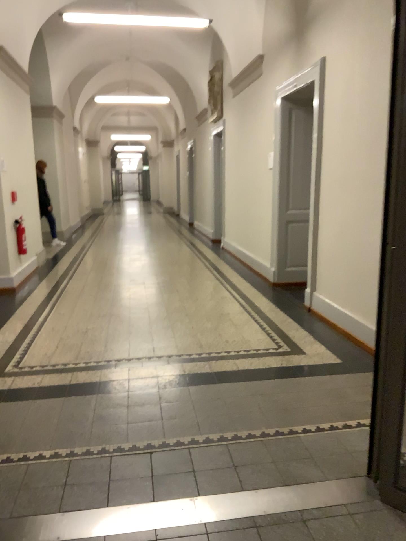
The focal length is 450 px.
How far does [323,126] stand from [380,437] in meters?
3.17

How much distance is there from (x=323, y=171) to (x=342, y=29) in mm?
1227

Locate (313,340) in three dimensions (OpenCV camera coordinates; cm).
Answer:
(93, 64, 382)

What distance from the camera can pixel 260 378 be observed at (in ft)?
10.3

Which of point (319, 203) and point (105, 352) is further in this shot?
point (319, 203)

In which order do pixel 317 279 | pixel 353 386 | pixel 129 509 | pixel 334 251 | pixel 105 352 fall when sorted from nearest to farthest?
1. pixel 129 509
2. pixel 353 386
3. pixel 105 352
4. pixel 334 251
5. pixel 317 279

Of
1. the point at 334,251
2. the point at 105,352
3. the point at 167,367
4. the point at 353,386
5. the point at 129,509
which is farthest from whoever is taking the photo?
the point at 334,251

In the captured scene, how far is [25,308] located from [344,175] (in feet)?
11.3

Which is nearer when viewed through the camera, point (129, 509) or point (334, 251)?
point (129, 509)

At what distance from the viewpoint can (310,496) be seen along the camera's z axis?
77.2 inches

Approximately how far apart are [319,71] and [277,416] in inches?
134

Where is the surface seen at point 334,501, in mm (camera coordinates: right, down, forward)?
(563, 1009, 1934)

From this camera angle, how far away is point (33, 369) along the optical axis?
3301mm

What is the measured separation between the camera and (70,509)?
1.90 meters

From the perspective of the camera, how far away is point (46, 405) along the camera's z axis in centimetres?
277

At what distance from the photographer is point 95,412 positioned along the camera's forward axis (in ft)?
8.82

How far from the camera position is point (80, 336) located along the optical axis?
3.96 metres

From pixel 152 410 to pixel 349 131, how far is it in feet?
9.24

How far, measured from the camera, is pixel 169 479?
2066 mm

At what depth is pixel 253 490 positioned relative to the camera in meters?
2.00

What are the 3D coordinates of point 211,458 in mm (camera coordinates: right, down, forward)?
(46, 955, 2230)

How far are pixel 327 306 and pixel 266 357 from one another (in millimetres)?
1208

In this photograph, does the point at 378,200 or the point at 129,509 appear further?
the point at 378,200
